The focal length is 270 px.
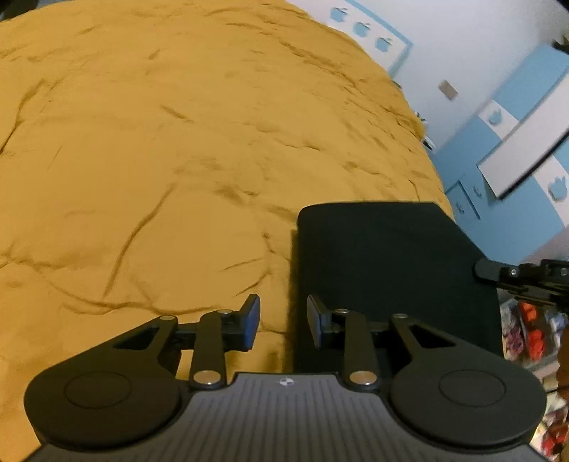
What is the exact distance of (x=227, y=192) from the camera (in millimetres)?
287

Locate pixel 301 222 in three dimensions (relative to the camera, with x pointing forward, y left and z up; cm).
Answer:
(29.0, -1.9, 1.6)

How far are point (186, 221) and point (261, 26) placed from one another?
3.302ft

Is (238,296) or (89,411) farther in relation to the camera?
(238,296)

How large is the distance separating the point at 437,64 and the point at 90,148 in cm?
198.4

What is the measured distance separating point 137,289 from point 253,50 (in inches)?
31.14

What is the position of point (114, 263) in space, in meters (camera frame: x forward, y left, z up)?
(0.181, 0.136, -0.021)

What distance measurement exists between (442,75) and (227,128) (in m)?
1.838

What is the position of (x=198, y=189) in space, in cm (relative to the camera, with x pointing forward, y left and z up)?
(26.8, 9.0, 5.0)

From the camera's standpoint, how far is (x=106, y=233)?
18.9 cm

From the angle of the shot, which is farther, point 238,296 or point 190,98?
point 190,98

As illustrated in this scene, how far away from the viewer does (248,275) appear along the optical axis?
0.794ft

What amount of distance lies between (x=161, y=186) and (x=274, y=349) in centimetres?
19.0

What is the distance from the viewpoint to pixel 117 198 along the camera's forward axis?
8.31 inches

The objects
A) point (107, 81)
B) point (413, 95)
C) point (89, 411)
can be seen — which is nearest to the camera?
point (89, 411)

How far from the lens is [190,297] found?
20.2cm

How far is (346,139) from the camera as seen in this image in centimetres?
53.7

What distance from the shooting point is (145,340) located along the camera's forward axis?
0.267 feet

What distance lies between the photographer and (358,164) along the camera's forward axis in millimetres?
486

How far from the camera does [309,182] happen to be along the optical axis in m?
0.370

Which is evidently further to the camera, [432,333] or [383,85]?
[383,85]

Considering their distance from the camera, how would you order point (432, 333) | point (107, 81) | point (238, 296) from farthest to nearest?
point (107, 81)
point (238, 296)
point (432, 333)

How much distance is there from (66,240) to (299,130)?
0.407 meters
